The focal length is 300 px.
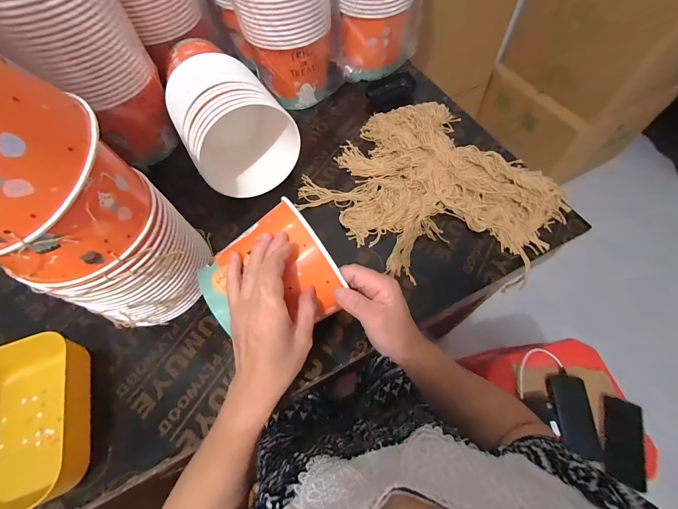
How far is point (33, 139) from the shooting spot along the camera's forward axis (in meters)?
0.224

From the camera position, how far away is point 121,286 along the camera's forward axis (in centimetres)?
34.4

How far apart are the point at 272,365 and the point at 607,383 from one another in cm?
80.6

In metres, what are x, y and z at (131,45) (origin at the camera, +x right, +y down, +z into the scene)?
(-0.315, -0.317, 0.460)

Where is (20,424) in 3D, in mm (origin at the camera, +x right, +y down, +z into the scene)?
(-413, 221, 392)

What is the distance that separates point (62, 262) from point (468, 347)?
123.5 centimetres

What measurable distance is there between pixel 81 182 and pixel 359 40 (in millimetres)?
575

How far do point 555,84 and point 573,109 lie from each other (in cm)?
11.9

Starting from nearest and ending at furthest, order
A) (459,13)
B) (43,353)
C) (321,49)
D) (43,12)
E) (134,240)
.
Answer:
1. (134,240)
2. (43,12)
3. (43,353)
4. (321,49)
5. (459,13)

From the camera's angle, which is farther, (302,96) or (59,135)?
(302,96)

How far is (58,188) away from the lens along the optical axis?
244mm

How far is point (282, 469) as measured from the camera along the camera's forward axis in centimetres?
31.3

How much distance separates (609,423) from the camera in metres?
0.646

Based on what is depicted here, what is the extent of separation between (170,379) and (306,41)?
1.897 ft

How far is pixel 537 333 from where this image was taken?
1.077m

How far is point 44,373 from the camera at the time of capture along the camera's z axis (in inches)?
17.11

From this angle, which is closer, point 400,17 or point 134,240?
point 134,240

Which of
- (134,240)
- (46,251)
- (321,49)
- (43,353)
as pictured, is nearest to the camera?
(46,251)

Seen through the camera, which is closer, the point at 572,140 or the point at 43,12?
the point at 43,12

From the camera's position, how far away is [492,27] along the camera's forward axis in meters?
1.193

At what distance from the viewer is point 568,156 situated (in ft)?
4.291

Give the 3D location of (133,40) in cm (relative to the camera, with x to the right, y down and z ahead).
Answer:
(-31.7, -33.0, 46.7)

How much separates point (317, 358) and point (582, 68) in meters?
1.324
